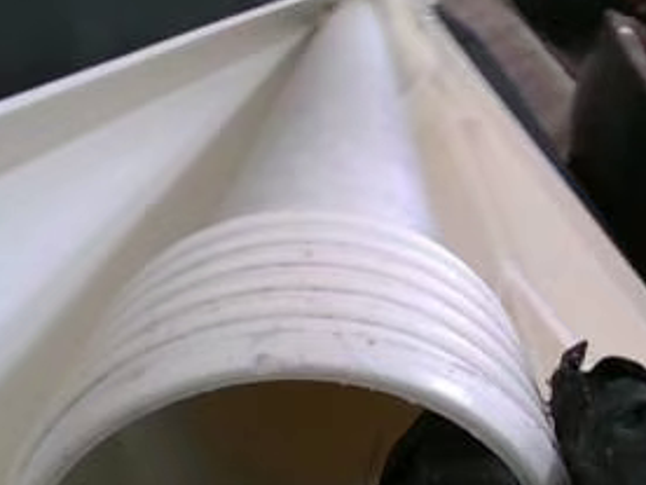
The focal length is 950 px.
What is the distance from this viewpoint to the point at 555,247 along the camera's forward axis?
425mm

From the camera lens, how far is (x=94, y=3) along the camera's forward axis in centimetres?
28.2

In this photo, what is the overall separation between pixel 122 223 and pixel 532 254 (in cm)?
24.9

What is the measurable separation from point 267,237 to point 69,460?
0.089 feet

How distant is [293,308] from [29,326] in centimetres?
9.8

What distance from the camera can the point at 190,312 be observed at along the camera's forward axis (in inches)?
3.12

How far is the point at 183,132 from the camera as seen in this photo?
0.24m

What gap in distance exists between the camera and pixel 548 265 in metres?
0.42

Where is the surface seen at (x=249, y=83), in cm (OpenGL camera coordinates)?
(-2.1, 4.6, -28.3)

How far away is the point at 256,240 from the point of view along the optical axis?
88 millimetres

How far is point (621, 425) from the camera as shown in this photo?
0.07 metres

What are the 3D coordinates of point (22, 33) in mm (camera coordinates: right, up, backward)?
(-72, 50, -246)

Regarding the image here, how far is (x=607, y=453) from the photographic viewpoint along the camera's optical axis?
7.2cm

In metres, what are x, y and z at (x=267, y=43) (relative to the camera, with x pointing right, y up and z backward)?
(-0.016, 0.061, -0.300)

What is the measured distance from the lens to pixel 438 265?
8.9cm
